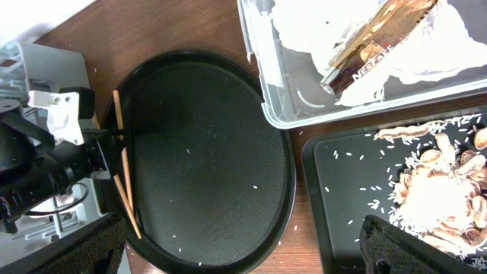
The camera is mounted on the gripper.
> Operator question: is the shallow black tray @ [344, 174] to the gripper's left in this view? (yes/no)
no
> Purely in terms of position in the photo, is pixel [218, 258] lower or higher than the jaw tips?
lower
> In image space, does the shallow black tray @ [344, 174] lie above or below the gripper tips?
above
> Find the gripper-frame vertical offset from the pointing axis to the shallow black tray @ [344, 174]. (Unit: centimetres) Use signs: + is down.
9.8
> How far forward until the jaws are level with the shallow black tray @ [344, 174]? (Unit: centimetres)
18.7
